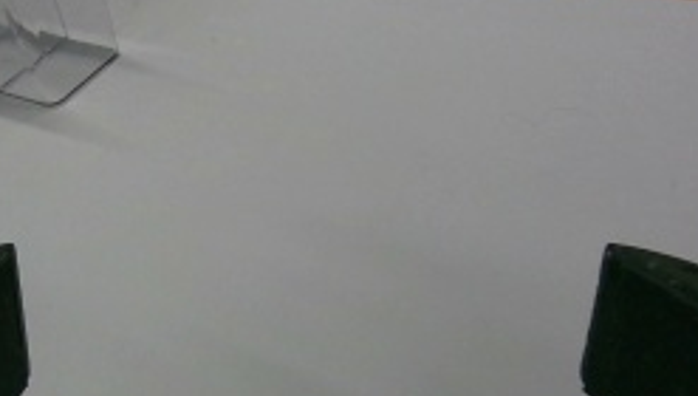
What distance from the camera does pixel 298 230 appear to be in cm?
23.8

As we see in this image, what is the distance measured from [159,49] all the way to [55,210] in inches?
5.10

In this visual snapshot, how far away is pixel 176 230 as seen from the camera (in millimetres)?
237

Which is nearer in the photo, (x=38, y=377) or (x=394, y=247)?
(x=38, y=377)

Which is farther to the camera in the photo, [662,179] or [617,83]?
[617,83]

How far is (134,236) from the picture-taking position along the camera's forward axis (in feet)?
0.770

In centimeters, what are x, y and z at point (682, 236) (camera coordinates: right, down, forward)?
(11.6, 1.4, 23.9)

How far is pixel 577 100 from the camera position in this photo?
0.975ft

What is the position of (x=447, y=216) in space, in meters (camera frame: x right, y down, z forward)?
(0.037, 0.007, 0.244)

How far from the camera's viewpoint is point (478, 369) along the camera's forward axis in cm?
19.7

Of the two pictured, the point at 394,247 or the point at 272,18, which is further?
the point at 272,18

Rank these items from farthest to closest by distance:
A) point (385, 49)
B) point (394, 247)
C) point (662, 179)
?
point (385, 49) > point (662, 179) > point (394, 247)

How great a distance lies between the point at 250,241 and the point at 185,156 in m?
0.062

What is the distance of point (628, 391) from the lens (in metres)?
0.091

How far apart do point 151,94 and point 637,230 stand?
223 mm

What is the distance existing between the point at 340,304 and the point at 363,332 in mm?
14

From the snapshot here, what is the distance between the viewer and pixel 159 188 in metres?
0.255

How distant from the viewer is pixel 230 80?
31.3 cm

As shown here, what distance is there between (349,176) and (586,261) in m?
0.093

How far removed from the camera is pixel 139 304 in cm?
21.1

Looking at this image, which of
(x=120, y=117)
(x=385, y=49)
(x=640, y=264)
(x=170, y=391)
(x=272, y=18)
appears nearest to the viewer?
(x=640, y=264)

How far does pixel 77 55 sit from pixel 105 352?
0.572ft

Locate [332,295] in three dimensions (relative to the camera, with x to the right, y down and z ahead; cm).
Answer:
(-0.6, 3.4, 21.6)
